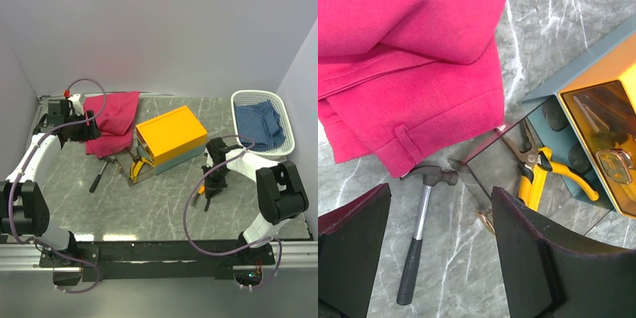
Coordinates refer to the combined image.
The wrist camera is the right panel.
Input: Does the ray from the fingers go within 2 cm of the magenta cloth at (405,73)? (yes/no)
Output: No.
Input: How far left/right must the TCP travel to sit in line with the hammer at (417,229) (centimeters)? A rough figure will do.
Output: 3 to the left
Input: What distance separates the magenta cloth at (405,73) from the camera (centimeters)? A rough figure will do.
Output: 27
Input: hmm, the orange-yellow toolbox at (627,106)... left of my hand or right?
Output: right
